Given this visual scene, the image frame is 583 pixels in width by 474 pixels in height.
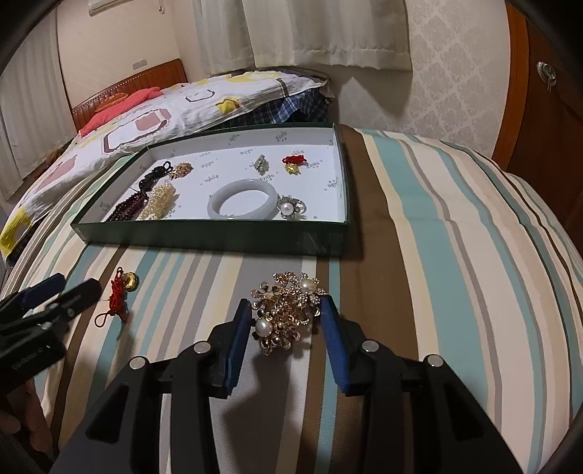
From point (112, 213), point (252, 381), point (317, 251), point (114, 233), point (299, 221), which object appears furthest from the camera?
point (112, 213)

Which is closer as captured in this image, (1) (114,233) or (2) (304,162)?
(1) (114,233)

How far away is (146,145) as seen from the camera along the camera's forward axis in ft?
1.735

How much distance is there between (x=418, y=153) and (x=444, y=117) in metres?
0.494

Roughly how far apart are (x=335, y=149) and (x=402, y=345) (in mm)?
233

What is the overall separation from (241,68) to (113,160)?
39.35 inches

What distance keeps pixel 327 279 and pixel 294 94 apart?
0.834 metres

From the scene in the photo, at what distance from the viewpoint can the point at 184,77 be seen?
182.1 centimetres

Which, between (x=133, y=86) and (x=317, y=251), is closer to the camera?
(x=317, y=251)

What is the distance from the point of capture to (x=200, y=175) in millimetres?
271

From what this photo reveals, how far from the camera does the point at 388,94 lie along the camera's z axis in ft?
1.971

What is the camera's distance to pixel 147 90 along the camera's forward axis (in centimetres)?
141.2

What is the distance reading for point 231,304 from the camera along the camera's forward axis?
146 mm

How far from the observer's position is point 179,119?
58.5cm

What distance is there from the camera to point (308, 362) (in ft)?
0.379

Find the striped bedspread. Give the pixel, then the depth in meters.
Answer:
(437, 219), 0.179 meters

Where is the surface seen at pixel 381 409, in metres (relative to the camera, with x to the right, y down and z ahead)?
(0.028, 0.046, 0.047)

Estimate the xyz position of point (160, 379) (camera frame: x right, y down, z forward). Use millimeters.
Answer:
(-45, 47, 62)
